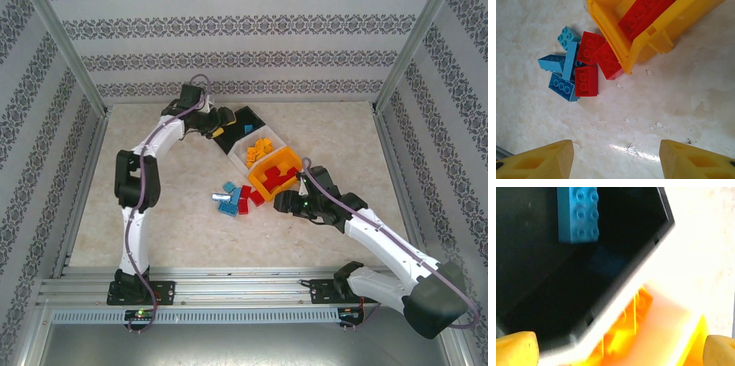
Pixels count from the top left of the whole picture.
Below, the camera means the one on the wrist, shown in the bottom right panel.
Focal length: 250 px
Could you tell me how far to the left or right the single blue brick at (577, 204) is from the fingers in inches?
Left: 1.5 in.
am I lined up on the white bin at (673, 322) to within 2 in
No.
Camera view: the black bin at (499, 248) left or right of the gripper?
Left.
Forward distance along the gripper's axis, fingertips to the single blue brick at (577, 204) in inches?
5.7 in.
How far should the fingers shift up or down, in the wrist frame, to be in line with the single blue brick at (577, 204) in inches?
Up: 0.7 in.
How far does the hand need to go straight ahead to be even with the black bin at (499, 248) in inches?
3.9 in.
